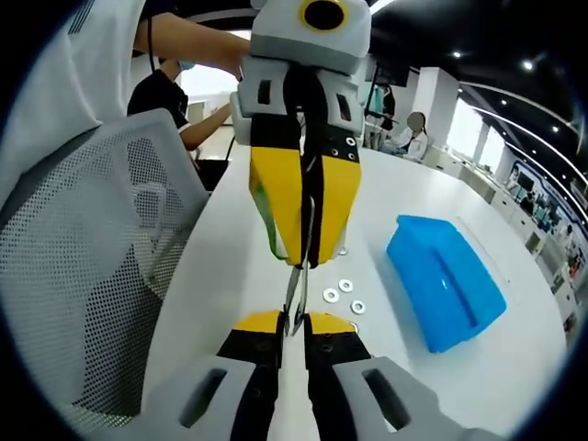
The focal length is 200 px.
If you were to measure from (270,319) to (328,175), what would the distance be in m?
0.078

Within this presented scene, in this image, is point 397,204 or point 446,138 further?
point 446,138

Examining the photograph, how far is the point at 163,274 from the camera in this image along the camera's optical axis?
0.188 metres

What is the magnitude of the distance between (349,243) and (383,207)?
5.77 inches

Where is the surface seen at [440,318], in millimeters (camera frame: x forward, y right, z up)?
(129, 136, -88)

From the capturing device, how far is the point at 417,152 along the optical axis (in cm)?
185.6

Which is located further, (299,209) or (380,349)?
(380,349)

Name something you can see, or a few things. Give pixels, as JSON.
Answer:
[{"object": "container", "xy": [446, 280]}]

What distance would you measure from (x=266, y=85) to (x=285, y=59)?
1.28 inches

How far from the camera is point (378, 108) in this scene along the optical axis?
151.1 centimetres

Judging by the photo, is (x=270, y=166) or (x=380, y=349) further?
(x=380, y=349)

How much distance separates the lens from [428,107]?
268.5cm

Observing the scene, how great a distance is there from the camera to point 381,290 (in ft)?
0.619

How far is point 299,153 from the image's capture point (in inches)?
3.16

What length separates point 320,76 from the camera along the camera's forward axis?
10.2 centimetres

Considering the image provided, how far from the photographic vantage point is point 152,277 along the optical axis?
17.0 centimetres

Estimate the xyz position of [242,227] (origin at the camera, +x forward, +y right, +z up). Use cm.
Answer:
(23.6, -6.8, -0.3)
